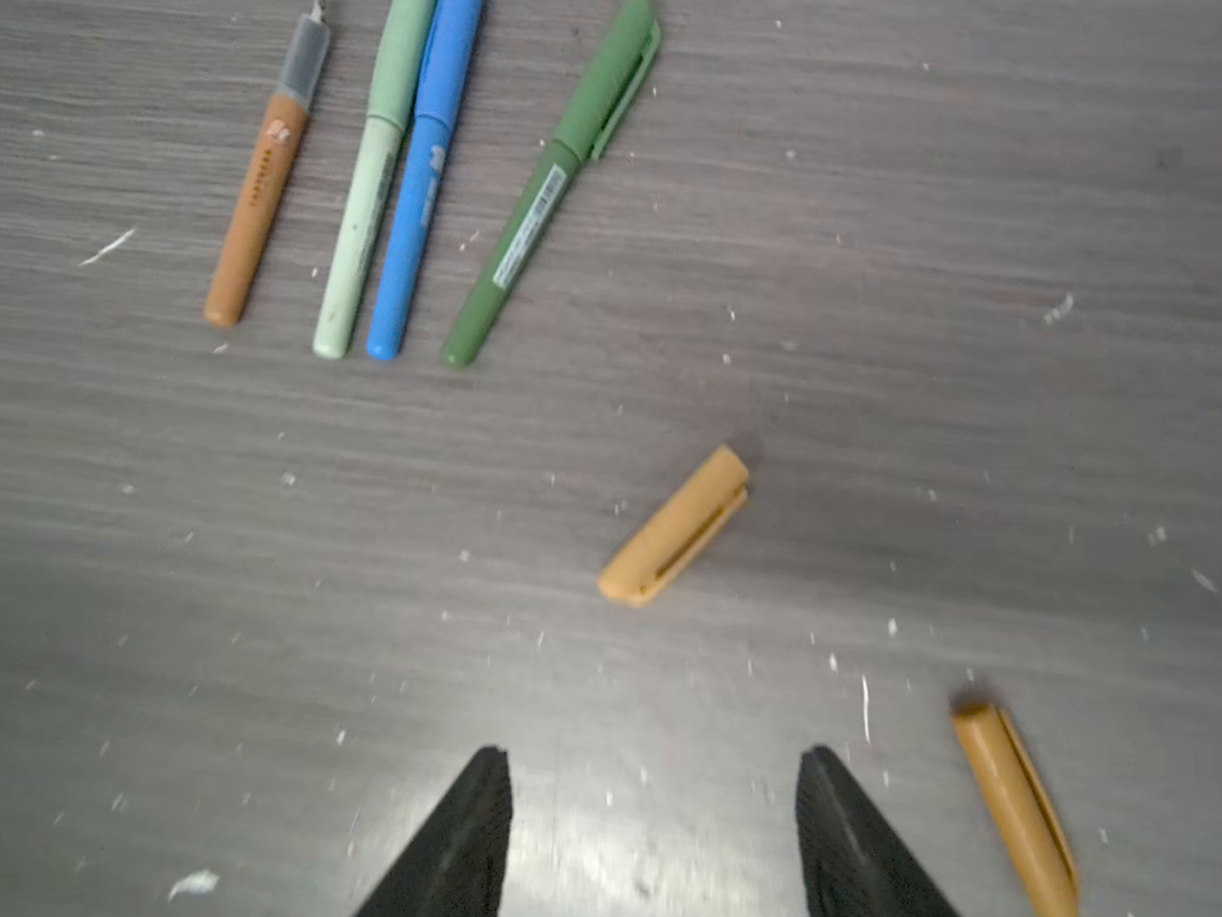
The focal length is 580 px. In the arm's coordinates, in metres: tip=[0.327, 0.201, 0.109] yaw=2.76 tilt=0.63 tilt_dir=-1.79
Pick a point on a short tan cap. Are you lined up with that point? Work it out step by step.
Short tan cap: at (678, 529)
Going straight down, the gripper lands at: (686, 657)
Offset right in the image ≈ -0.001 m
Offset up in the image ≈ 0.038 m
Image right, in the arm's axes = (cos(yaw), sin(yaw)) = (cos(2.76), sin(2.76)) = (-0.928, 0.372)
Image up, in the arm's axes = (-sin(yaw), cos(yaw)) = (-0.372, -0.928)
Move = offset right · image right + offset up · image up = -0.001 · (-0.928, 0.372) + 0.038 · (-0.372, -0.928) = (-0.013, -0.036) m
Target = tip + move = (0.327, 0.201) + (-0.013, -0.036) = (0.314, 0.165) m
Distance to move = √((-0.013)² + (-0.036)²) = 0.038 m
Lined up (within 0.02 m)? 0.038 ≥ 0.02, so no
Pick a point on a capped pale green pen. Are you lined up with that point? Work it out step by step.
Capped pale green pen: at (366, 186)
Going straight down, the gripper lands at: (686, 657)
Offset right in the image ≈ -0.109 m
Offset up in the image ≈ 0.150 m
Image right, in the arm's axes = (cos(yaw), sin(yaw)) = (cos(2.76), sin(2.76)) = (-0.928, 0.372)
Image up, in the arm's axes = (-sin(yaw), cos(yaw)) = (-0.372, -0.928)
Move = offset right · image right + offset up · image up = -0.109 · (-0.928, 0.372) + 0.150 · (-0.372, -0.928) = (0.045, -0.180) m
Target = tip + move = (0.327, 0.201) + (0.045, -0.180) = (0.372, 0.021) m
Distance to move = √(0.045² + (-0.180)²) = 0.186 m
Lined up (within 0.02 m)? 0.186 ≥ 0.02, so no
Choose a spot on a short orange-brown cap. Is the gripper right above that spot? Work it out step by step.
Short orange-brown cap: at (1021, 815)
Going straight down, the gripper lands at: (686, 657)
Offset right in the image ≈ 0.095 m
Offset up in the image ≈ -0.039 m
Image right, in the arm's axes = (cos(yaw), sin(yaw)) = (cos(2.76), sin(2.76)) = (-0.928, 0.372)
Image up, in the arm's axes = (-sin(yaw), cos(yaw)) = (-0.372, -0.928)
Move = offset right · image right + offset up · image up = 0.095 · (-0.928, 0.372) + (-0.039) · (-0.372, -0.928) = (-0.074, 0.072) m
Target = tip + move = (0.327, 0.201) + (-0.074, 0.072) = (0.253, 0.273) m
Distance to move = √((-0.074)² + 0.072²) = 0.103 m
Lined up (within 0.02 m)? 0.103 ≥ 0.02, so no
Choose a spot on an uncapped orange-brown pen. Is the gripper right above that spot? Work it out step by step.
Uncapped orange-brown pen: at (258, 204)
Going straight down, the gripper lands at: (686, 657)
Offset right in the image ≈ -0.150 m
Offset up in the image ≈ 0.148 m
Image right, in the arm's axes = (cos(yaw), sin(yaw)) = (cos(2.76), sin(2.76)) = (-0.928, 0.372)
Image up, in the arm's axes = (-sin(yaw), cos(yaw)) = (-0.372, -0.928)
Move = offset right · image right + offset up · image up = -0.150 · (-0.928, 0.372) + 0.148 · (-0.372, -0.928) = (0.084, -0.193) m
Target = tip + move = (0.327, 0.201) + (0.084, -0.193) = (0.411, 0.008) m
Distance to move = √(0.084² + (-0.193)²) = 0.210 m
Lined up (within 0.02 m)? 0.210 ≥ 0.02, so no
